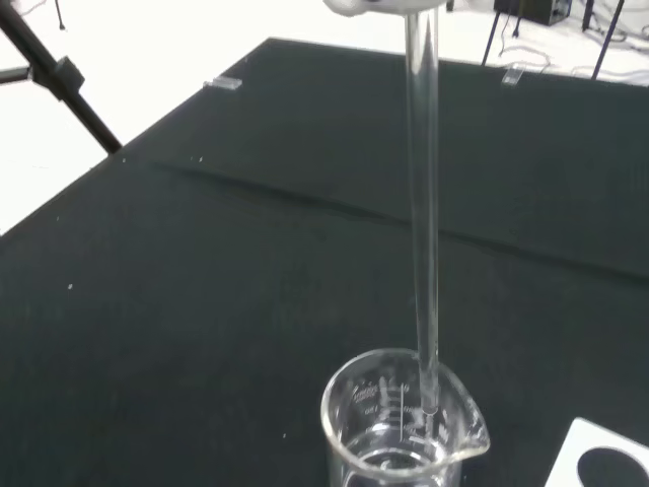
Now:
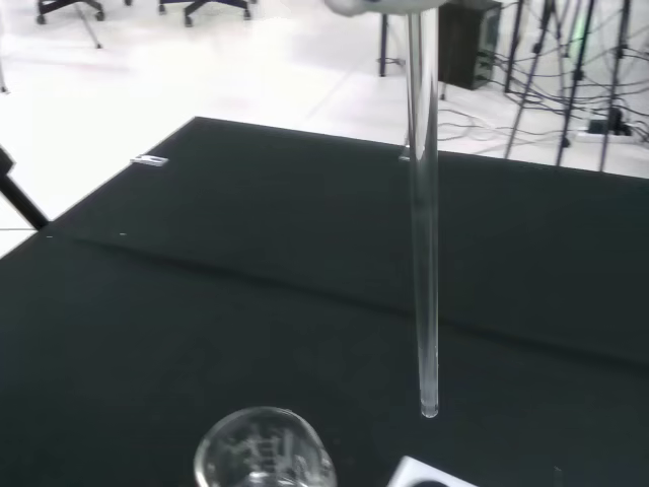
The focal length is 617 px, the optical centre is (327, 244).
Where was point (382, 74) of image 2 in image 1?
[449, 8]
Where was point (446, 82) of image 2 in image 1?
[520, 17]
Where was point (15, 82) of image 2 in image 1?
[71, 19]
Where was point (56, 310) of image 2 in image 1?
[135, 237]
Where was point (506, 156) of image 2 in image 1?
hidden
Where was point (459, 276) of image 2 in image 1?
[588, 211]
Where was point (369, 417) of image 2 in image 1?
[495, 366]
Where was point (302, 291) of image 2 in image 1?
[404, 224]
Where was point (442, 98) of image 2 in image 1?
[514, 35]
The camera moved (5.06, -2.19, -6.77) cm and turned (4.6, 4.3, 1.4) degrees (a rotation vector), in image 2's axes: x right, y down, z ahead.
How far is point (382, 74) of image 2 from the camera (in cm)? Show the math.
Same point in image 1: (449, 8)
Lens distortion: small
With the camera's turn undone = (449, 8) rotated by (-4.6, -4.3, -1.4) degrees = (394, 63)
Parallax in x = 394 - 382 = 12 px
Pixels from centre = 394 - 327 = 67 px
Depth = (focal length · move right - pixels from centre · move ahead) / parallax = (617 · 5.06 - 67 · (-6.77)) / 12 = (3122.02 - (-453.59)) / 12 = 3575.61 / 12 = 298.0 cm
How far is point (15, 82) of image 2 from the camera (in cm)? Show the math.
Same point in image 1: (71, 19)
Lens distortion: small
With the camera's turn undone = (71, 19) rotated by (-4.6, -4.3, -1.4) degrees = (17, 74)
Parallax in y = 74 - 82 = -8 px, too small to triangulate
Estimated depth ≈ 295.9 cm
